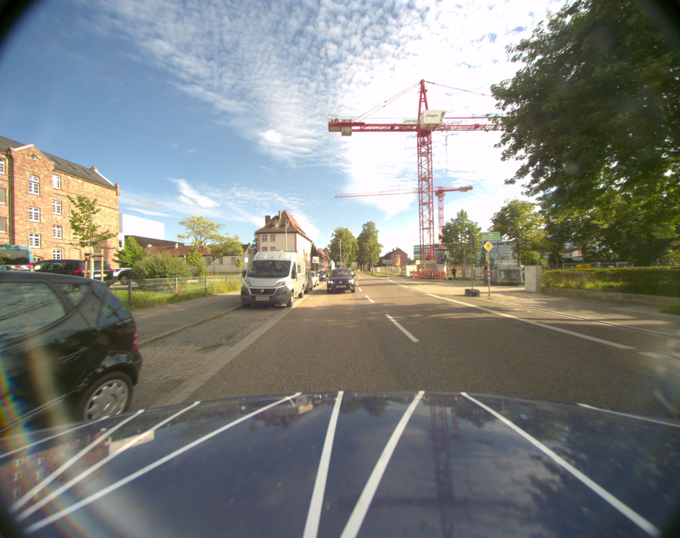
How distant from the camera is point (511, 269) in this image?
17655 mm

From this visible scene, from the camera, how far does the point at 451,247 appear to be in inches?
1260

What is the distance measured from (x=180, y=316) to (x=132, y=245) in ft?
149

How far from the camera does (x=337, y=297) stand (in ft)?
47.3

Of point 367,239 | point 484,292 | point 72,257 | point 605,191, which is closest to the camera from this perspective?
point 605,191

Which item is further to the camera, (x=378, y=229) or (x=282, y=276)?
(x=378, y=229)

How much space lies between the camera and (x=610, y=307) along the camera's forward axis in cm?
882

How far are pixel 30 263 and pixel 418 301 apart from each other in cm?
1737

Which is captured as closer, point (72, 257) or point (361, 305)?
point (361, 305)

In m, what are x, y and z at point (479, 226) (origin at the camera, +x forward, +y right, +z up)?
(32.63, 18.95, 6.13)

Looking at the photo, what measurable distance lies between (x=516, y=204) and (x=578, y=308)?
16.5m

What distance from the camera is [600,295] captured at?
10.1 m

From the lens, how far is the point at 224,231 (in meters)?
17.5

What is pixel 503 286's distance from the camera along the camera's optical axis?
58.9ft

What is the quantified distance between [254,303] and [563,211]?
1206 centimetres

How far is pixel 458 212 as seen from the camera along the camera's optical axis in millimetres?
33335

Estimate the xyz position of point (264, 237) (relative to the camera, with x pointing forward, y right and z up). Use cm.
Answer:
(6508, -2096, 940)

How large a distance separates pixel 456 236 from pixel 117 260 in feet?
179

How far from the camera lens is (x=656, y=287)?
8.49 metres

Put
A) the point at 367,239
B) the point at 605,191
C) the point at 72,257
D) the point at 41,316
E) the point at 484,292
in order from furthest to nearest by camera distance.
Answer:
the point at 367,239 → the point at 72,257 → the point at 484,292 → the point at 605,191 → the point at 41,316

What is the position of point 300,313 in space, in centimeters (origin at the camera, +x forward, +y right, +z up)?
(927, -160, -162)

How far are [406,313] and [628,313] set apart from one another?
7198 millimetres

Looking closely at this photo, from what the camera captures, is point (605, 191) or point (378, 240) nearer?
point (605, 191)
